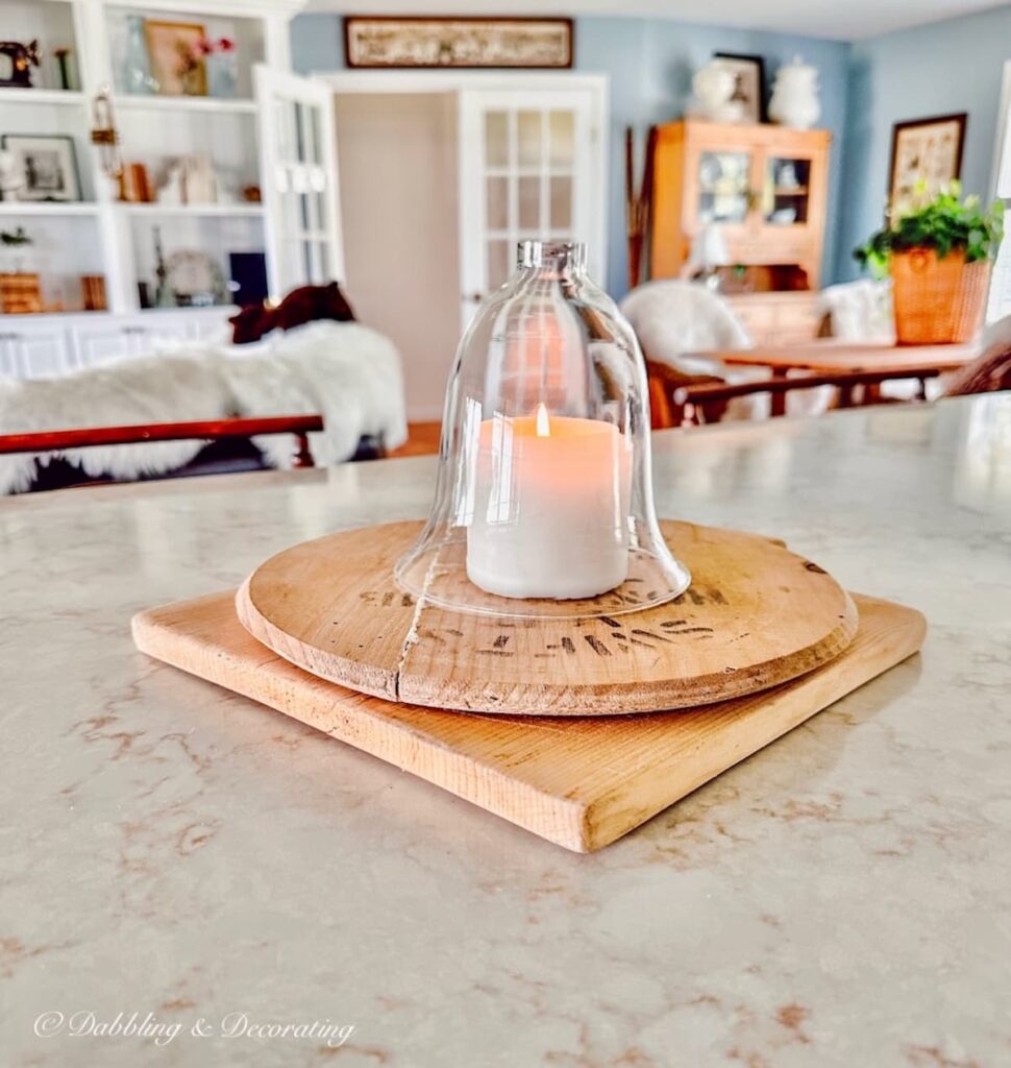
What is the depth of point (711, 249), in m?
5.172
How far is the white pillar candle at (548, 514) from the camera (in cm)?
51.3
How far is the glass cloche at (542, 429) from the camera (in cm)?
56.8
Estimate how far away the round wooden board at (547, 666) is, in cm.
46.0
